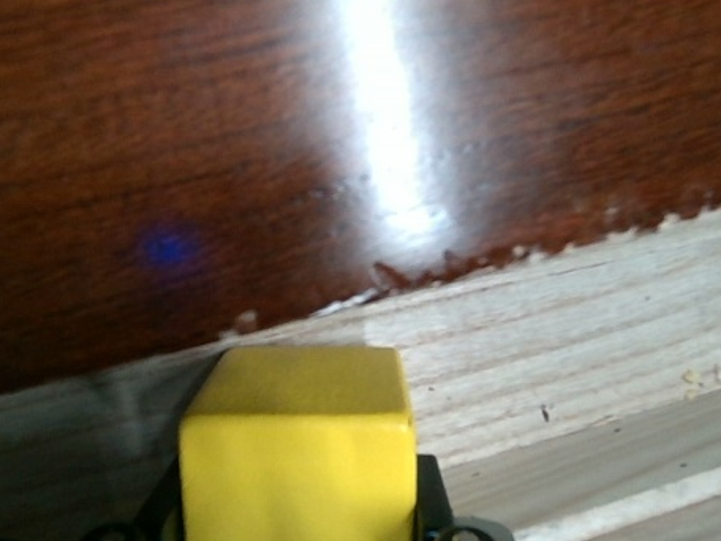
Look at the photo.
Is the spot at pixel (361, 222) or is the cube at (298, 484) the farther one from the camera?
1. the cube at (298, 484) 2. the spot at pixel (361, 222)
1
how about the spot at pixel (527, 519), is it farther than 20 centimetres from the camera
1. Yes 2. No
2
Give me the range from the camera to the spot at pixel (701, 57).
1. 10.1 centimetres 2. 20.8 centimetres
1
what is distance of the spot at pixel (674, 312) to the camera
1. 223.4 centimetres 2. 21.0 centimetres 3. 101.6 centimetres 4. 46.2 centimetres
2
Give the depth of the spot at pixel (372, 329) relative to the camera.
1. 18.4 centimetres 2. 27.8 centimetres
1
